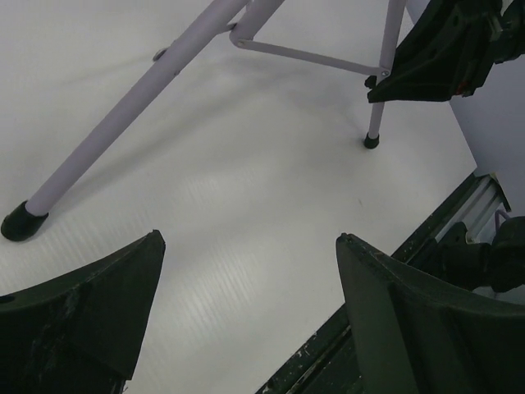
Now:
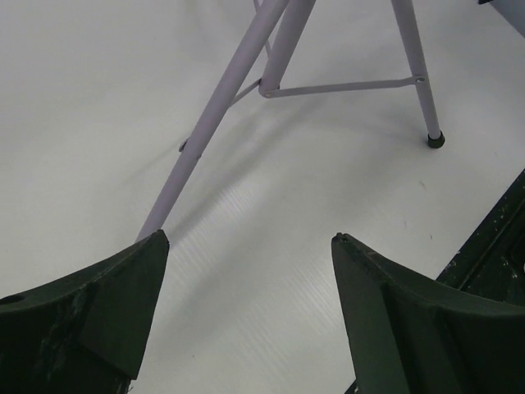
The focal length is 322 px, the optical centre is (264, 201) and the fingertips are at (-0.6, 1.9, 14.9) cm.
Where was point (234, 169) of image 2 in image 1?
[183, 120]
